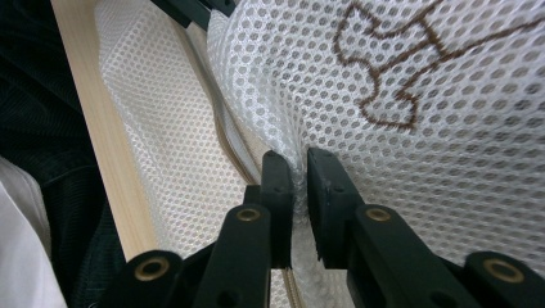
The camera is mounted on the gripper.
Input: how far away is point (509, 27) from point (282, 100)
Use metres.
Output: About 0.075m
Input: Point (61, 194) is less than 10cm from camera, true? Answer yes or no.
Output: No
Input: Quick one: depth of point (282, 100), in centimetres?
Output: About 11.5cm
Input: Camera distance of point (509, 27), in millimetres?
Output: About 81mm
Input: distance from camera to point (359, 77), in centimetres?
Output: About 10.8cm
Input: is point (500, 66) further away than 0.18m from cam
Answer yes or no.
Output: No
